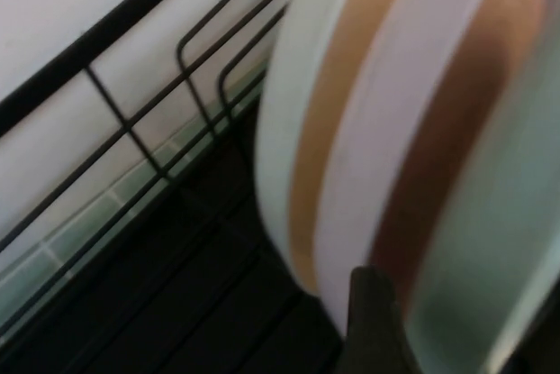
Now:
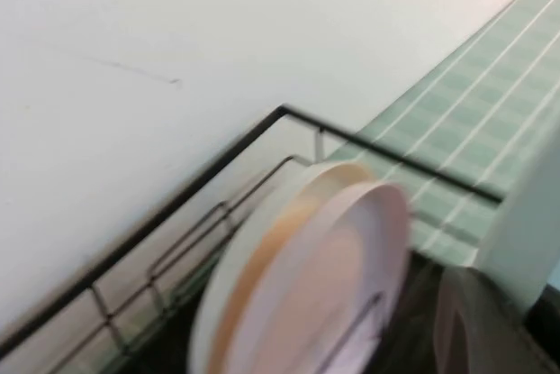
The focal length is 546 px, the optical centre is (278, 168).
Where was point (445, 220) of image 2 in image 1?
out of view
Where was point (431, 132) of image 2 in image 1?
out of view
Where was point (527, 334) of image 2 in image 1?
on the gripper
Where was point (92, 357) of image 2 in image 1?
[119, 180]
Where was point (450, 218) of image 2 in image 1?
out of view
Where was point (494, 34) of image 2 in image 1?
out of view
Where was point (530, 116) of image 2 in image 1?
out of view
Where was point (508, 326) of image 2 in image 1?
on the gripper
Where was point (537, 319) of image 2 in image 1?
on the gripper
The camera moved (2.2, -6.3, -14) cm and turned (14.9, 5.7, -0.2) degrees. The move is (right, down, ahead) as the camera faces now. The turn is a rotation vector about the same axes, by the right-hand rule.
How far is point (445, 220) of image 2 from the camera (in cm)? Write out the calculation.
In image 1: out of view, so can't triangulate
Estimated depth ≈ 55.1 cm
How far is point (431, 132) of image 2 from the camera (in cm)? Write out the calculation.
In image 1: out of view, so can't triangulate
Estimated depth ≈ 66.5 cm
